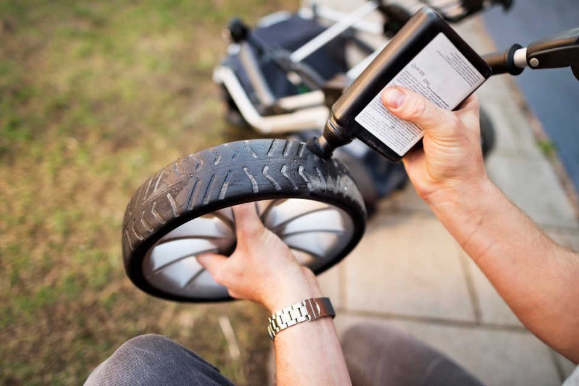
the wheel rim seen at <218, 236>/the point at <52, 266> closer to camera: the wheel rim seen at <218, 236>
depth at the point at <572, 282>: 400 millimetres
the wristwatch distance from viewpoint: 381 millimetres
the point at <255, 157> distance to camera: 384 millimetres
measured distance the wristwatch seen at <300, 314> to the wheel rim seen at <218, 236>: 136 millimetres
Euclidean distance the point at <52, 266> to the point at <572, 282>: 705 millimetres
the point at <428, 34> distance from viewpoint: 350 millimetres
